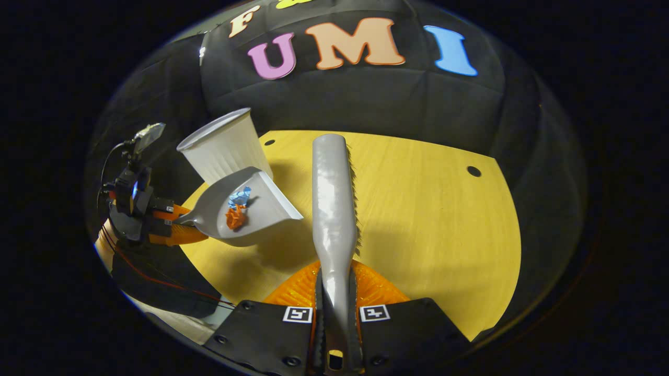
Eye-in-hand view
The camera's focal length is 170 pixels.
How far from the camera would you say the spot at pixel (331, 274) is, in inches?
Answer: 4.1
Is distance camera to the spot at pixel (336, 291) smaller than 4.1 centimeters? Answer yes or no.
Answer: no
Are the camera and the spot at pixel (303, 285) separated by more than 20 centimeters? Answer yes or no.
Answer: no
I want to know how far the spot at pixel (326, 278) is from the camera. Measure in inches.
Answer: 4.1
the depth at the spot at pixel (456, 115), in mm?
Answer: 330
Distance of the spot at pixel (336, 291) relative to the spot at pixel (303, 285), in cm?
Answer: 2.2
